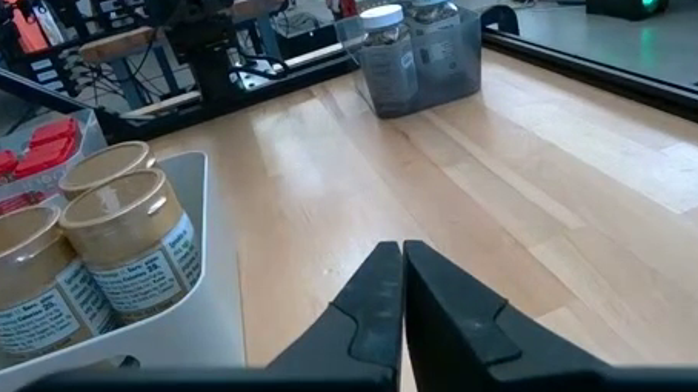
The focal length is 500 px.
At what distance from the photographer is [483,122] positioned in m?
0.48

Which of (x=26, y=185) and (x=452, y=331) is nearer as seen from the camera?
(x=452, y=331)

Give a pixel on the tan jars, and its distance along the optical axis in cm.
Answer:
[119,232], 26.5 cm

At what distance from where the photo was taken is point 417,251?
10.3cm

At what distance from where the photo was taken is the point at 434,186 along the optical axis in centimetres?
40.5

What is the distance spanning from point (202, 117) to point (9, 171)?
247mm

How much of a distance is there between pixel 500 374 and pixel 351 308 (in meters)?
0.02

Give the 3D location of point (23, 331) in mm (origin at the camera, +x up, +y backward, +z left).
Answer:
(-73, -268, 175)

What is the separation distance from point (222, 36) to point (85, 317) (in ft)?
1.61

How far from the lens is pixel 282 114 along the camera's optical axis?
24.74 inches

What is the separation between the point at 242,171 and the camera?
1.675 ft

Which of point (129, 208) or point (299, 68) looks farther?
point (299, 68)

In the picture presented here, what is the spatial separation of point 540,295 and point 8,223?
30.3cm

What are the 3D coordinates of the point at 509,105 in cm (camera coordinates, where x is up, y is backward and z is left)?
(9.1, -49.9, -16.1)

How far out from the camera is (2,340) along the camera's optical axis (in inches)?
10.59

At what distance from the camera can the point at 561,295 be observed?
11.06 inches

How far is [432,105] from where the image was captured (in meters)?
0.55

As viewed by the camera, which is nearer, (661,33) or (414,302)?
(414,302)
